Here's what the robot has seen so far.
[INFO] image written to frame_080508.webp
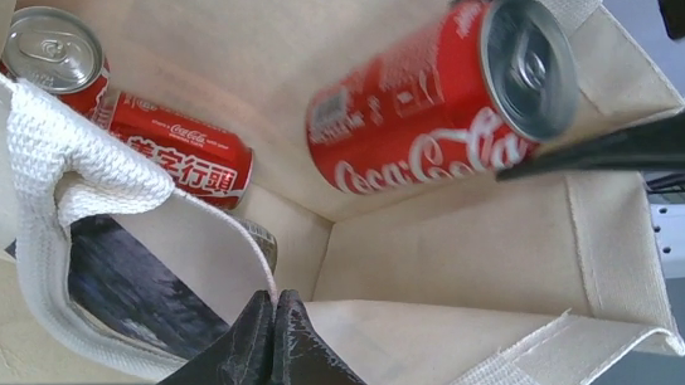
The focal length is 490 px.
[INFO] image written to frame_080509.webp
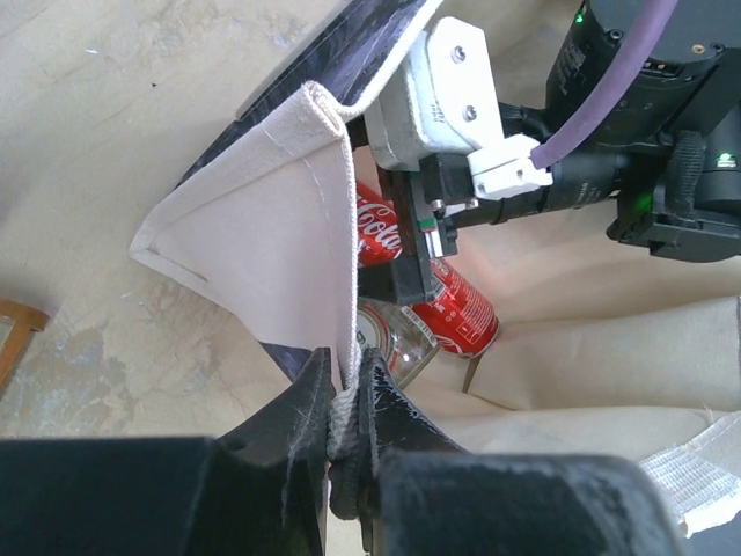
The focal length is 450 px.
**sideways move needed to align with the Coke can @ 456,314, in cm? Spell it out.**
Right by eight centimetres.

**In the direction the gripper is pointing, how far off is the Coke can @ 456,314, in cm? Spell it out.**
Seventeen centimetres.

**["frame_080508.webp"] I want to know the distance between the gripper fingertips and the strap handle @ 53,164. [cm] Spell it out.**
Seven centimetres.

